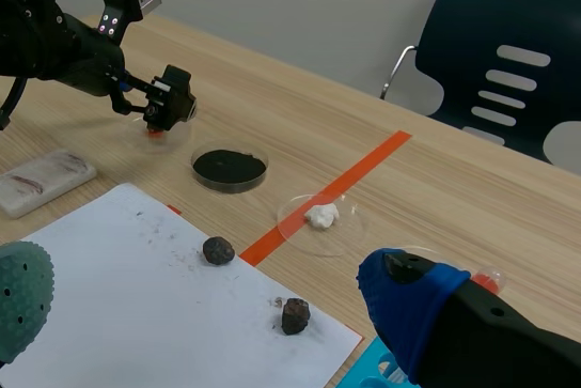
[request] Would the petri dish at [335, 241] go between two walls 6cm apart? Answer in JSON.
[reply] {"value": false}
[request] Does the dark rough mineral at [295, 312] have a width larger than 5cm? Answer in JSON.
[reply] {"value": false}
[request] Report the point-to-point distance between the petri dish at [335, 241] and the dark rough mineral at [295, 312]. (in cm) Round it. Answer in JSON.
[reply] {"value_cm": 11}
